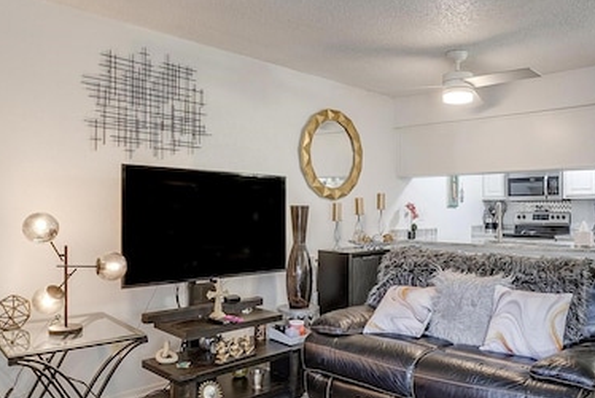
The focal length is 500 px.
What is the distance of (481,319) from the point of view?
2725mm

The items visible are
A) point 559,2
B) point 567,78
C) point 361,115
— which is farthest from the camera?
point 361,115

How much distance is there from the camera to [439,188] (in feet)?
19.8

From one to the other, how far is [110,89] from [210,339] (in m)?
1.71

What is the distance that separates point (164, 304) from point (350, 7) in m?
2.28

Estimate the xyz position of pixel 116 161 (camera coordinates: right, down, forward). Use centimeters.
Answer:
(-114, -23, 337)

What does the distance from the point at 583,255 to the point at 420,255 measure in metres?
1.65

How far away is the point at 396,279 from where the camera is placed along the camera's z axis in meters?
3.31

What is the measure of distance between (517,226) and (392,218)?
201cm

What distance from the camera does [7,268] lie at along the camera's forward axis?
9.60 ft

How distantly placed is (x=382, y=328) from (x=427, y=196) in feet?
10.5

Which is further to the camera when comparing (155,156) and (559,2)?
(155,156)

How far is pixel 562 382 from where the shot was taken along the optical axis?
202cm

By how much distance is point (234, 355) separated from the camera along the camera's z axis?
306 cm

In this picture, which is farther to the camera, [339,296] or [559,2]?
[339,296]

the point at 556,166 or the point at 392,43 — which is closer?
the point at 392,43

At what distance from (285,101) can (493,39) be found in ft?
5.77

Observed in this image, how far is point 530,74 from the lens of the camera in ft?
10.9

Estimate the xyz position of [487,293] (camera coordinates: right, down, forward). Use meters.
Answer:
(1.13, 0.56, 2.79)

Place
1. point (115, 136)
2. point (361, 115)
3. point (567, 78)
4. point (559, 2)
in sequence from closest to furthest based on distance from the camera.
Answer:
point (559, 2) < point (115, 136) < point (567, 78) < point (361, 115)

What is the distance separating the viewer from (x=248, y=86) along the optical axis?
4.07 metres

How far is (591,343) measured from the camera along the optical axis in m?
2.40

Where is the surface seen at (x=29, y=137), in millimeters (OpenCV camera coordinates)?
(-1511, -339, 3052)
